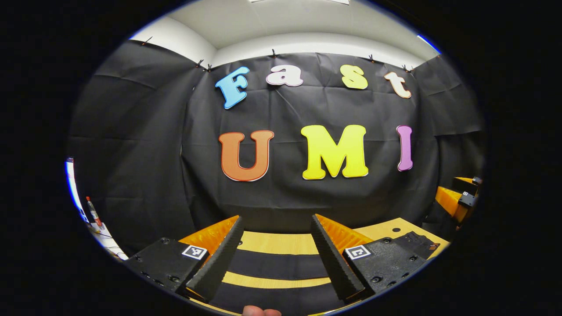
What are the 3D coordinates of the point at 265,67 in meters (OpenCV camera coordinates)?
(-0.098, -0.703, 0.740)

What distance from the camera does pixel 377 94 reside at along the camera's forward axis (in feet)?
2.058

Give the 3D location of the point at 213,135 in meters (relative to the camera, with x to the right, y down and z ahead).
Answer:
(-0.383, -0.167, 0.734)

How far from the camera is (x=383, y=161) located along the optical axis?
588mm

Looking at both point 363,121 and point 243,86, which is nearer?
point 363,121

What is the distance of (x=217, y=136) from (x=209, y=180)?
0.928 ft

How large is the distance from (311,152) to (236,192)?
17.01 inches

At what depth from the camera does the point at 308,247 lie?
0.462 m

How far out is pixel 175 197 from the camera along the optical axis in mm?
612

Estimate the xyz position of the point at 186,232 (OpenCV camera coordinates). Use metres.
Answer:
(-0.561, 0.487, 0.602)

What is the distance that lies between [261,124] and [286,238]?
0.646m

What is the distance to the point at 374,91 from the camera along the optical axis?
0.635 meters

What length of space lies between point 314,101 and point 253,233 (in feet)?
2.711

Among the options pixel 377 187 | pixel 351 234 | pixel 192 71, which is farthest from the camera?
pixel 192 71

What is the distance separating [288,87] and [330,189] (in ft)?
2.150

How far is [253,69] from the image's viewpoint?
0.754 m

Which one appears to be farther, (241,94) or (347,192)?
(241,94)

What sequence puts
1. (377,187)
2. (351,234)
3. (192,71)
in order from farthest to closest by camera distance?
1. (192,71)
2. (377,187)
3. (351,234)

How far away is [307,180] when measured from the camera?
0.636 metres

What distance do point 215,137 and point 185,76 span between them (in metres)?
0.641

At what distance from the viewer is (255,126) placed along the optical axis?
0.706 metres

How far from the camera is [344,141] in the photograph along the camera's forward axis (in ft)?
2.082

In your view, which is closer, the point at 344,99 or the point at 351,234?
the point at 351,234
